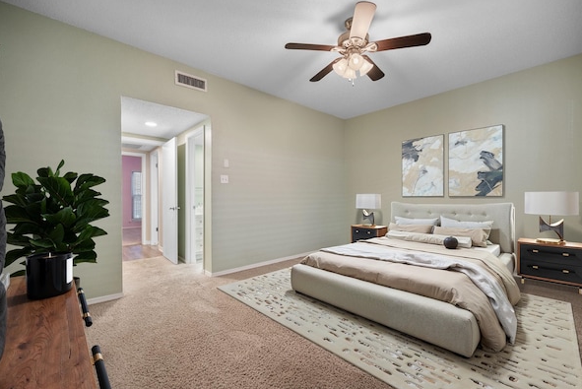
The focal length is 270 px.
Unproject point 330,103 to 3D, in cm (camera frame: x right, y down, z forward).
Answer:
(71, -160, 477)

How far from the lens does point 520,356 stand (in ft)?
5.80

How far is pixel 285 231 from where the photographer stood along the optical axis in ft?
15.0

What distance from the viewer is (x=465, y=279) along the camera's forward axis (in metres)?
2.03

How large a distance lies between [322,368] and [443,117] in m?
4.01

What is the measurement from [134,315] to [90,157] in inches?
65.0

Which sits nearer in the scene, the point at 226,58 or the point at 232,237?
the point at 226,58

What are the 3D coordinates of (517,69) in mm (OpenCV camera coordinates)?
(2921, -1609, 3420)

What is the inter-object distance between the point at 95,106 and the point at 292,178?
284 centimetres

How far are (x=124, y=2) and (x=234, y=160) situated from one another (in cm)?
203

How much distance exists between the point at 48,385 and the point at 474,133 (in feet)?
15.5

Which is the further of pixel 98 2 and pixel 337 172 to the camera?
pixel 337 172

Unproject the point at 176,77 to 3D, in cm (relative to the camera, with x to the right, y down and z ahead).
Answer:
(-140, -144, 337)

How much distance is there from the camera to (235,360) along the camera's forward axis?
1805 millimetres

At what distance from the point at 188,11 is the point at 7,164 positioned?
6.86 ft

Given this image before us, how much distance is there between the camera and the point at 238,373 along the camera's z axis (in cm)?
168

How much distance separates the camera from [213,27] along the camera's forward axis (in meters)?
2.68

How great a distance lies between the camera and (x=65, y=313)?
1.06 m

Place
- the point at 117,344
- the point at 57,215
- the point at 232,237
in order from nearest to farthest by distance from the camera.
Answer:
the point at 57,215 → the point at 117,344 → the point at 232,237

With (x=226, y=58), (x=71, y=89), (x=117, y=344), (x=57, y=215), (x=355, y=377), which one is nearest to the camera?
(x=57, y=215)

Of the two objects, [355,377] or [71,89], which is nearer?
[355,377]

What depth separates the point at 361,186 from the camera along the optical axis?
17.4ft

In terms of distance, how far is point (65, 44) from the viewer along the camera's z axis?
2.69m
